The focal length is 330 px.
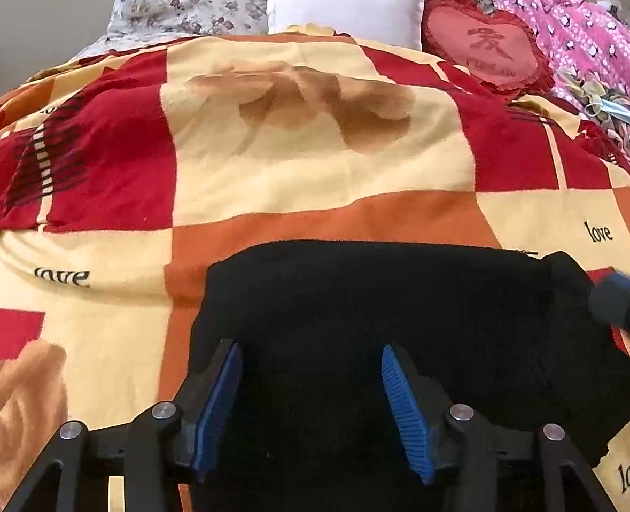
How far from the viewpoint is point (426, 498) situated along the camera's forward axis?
0.10 m

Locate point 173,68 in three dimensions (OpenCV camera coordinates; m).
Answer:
(-0.149, -0.201, 0.285)

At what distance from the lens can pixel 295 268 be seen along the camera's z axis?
0.449 feet

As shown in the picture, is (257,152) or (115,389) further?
(257,152)

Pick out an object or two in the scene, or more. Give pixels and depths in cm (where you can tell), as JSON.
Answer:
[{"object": "pink quilt", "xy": [625, 61]}, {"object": "red heart cushion", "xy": [491, 50], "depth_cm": 63.2}, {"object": "black pants", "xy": [395, 328], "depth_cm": 12.9}, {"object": "white pillow", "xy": [347, 2], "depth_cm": 56.7}]

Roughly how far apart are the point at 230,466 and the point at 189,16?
0.88 metres

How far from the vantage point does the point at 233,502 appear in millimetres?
96

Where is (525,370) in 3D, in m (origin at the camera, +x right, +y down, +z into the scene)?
(0.103, 0.054, 0.129)

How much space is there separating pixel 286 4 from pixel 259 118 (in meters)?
0.55

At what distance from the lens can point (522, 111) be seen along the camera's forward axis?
0.923ft

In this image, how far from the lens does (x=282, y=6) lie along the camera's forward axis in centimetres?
56.7

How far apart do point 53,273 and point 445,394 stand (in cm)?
22.5

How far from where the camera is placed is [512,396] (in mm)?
123

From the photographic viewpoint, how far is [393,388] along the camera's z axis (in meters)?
0.10

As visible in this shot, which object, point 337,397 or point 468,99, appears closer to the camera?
point 337,397

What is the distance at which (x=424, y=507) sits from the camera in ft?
0.33

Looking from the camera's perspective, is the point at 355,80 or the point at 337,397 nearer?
the point at 337,397
